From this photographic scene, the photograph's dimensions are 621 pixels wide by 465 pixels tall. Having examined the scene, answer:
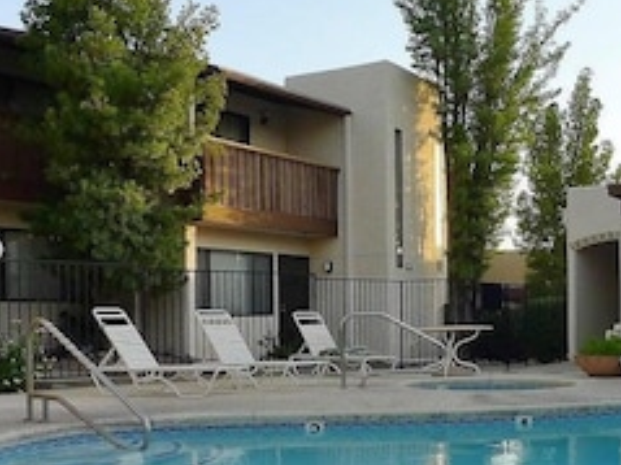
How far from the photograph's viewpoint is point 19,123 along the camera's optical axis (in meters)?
15.8

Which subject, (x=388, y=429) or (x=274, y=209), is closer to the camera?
(x=388, y=429)

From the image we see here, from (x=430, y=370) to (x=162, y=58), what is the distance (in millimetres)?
6768

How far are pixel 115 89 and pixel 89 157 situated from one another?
1.11 metres

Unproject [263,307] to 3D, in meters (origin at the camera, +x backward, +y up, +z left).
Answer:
(-19.28, -1.53, 0.89)

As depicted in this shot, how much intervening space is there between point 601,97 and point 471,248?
8.54 meters

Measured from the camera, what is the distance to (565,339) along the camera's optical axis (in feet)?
64.3

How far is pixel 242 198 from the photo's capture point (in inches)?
705

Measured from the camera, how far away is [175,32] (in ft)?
52.6

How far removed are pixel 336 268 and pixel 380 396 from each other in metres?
8.87

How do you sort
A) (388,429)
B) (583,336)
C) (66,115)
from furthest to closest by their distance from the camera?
(583,336)
(66,115)
(388,429)

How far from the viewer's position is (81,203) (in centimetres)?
1510

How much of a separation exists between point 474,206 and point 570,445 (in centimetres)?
1094

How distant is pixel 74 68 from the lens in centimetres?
1521

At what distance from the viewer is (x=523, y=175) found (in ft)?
81.5

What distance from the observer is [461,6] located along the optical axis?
66.9 feet

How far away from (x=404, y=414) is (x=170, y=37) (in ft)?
27.6

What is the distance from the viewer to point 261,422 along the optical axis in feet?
33.1

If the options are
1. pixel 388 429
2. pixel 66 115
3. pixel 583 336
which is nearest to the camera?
pixel 388 429

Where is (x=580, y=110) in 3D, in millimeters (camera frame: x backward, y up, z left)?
(-25614, 3374, -7448)

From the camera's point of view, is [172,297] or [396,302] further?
[396,302]

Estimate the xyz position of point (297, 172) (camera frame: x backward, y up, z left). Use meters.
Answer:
(-19.50, 1.18, 0.20)
